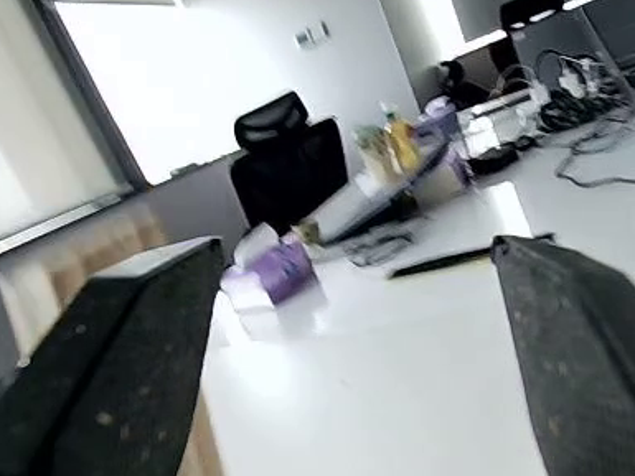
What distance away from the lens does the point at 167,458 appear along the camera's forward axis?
81 mm

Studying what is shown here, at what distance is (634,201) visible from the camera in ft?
1.837

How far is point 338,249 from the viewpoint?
899 millimetres

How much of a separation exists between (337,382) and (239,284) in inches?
13.38

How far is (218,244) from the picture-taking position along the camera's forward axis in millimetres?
104

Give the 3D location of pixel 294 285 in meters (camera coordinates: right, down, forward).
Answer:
(-0.035, 0.073, 0.782)

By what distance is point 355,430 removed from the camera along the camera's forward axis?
0.394 m

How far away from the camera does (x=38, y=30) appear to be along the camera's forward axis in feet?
6.243

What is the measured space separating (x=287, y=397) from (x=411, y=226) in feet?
1.423

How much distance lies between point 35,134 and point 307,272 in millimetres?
1436

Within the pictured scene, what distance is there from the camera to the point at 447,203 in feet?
2.883

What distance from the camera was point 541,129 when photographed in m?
1.030

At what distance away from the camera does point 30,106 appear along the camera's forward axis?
1.819 metres

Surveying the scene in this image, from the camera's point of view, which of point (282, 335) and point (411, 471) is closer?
point (411, 471)

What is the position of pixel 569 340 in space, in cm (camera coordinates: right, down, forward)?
(3.5, 1.4, 6.7)

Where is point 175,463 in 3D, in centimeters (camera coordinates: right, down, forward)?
(-2.2, 3.6, 8.4)

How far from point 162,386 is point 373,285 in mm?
601

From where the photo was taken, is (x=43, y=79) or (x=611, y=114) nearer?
(x=611, y=114)

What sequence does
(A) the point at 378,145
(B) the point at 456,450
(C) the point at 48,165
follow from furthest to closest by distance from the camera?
(C) the point at 48,165, (A) the point at 378,145, (B) the point at 456,450

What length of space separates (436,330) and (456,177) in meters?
0.469

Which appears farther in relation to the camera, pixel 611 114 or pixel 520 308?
pixel 611 114

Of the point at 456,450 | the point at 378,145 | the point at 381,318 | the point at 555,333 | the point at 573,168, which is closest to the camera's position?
the point at 555,333

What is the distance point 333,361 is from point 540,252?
45.0 cm
